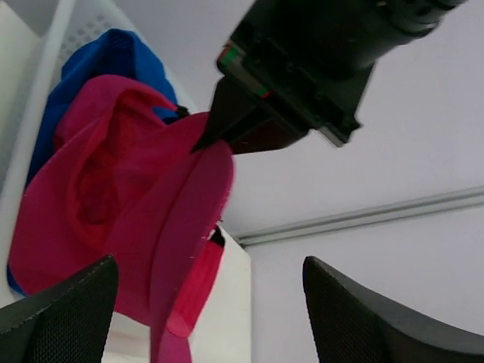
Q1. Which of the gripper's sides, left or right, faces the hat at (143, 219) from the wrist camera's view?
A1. left

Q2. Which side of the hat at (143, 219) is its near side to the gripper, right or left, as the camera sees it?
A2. right

